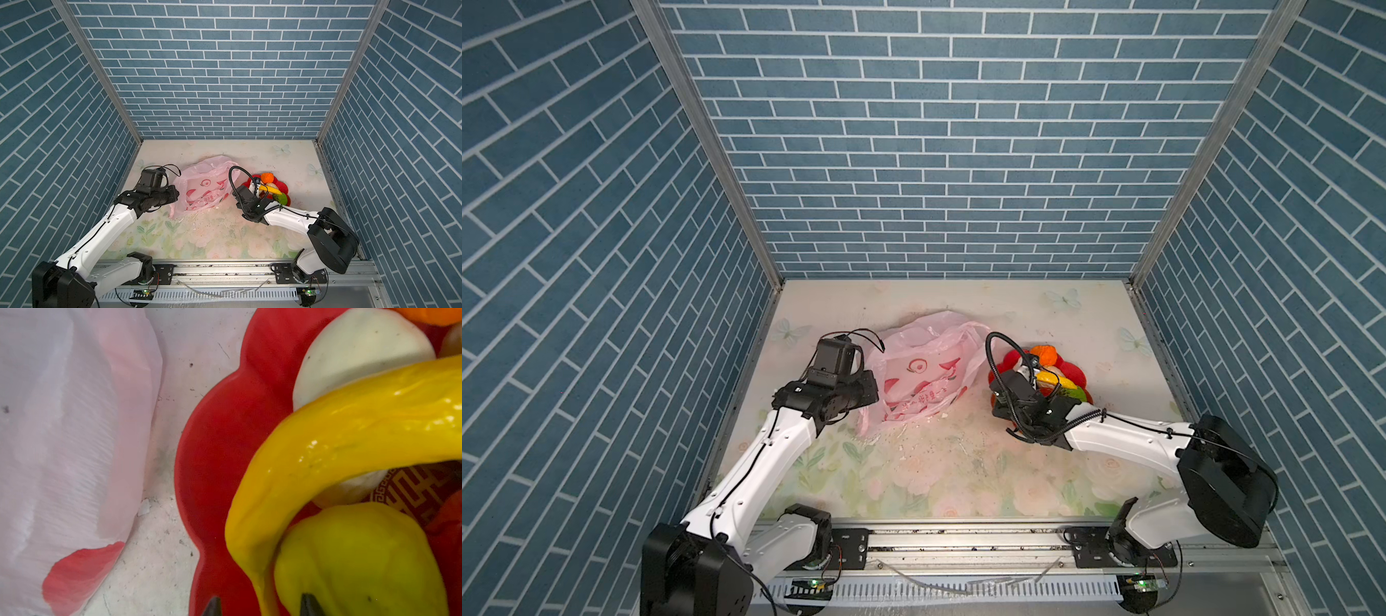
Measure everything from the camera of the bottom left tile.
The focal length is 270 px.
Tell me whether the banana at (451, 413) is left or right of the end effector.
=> Right
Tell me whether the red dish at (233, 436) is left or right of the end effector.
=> Left
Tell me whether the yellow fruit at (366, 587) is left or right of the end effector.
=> Right
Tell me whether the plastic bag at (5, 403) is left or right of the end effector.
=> Left
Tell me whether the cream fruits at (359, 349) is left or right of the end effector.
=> Right
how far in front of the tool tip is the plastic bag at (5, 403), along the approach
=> 1.2 in
